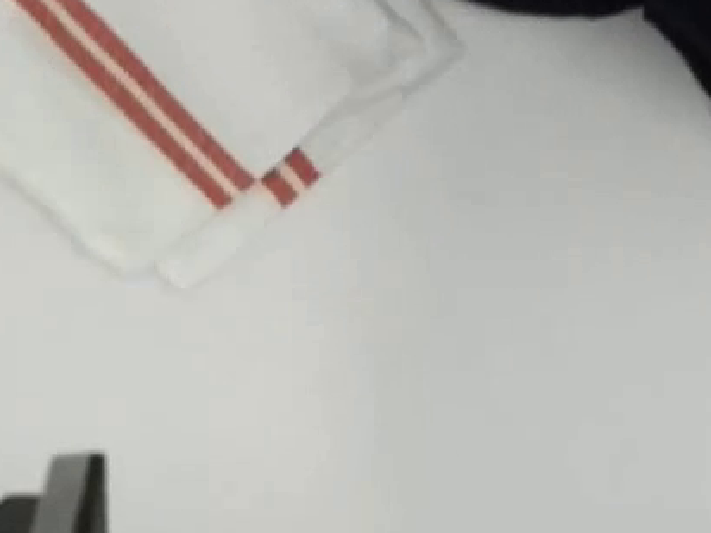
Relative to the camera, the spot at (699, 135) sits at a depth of 563mm.
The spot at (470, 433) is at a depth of 637mm.
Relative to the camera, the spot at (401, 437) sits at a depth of 640mm.
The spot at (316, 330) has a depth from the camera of 610mm.
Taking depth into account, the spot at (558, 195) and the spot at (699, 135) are 62mm apart.
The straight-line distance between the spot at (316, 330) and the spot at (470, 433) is 96mm.
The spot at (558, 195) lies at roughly 575mm from the camera.
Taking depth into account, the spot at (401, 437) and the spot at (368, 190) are 137mm apart.
